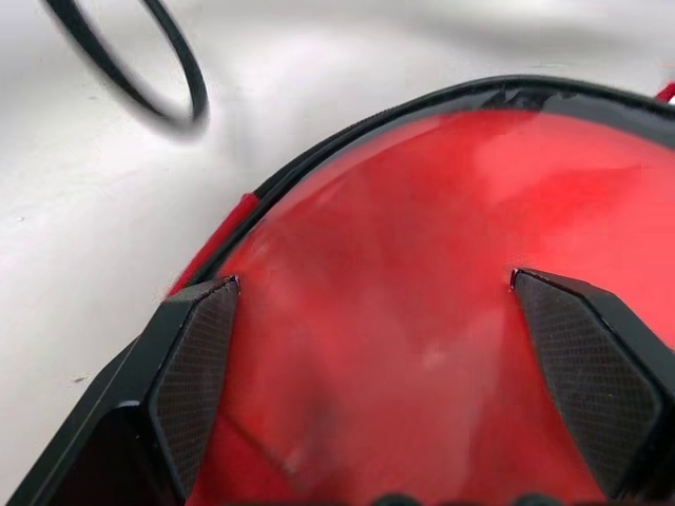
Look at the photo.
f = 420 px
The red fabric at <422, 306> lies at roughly 0.10 m from the camera.
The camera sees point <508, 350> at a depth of 0.09 m.
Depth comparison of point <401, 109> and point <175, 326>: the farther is point <401, 109>.
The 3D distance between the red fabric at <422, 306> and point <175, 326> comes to 0.06 m.
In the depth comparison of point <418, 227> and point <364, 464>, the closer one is point <364, 464>.
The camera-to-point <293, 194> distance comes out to 0.11 m.
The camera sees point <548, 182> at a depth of 0.12 m.
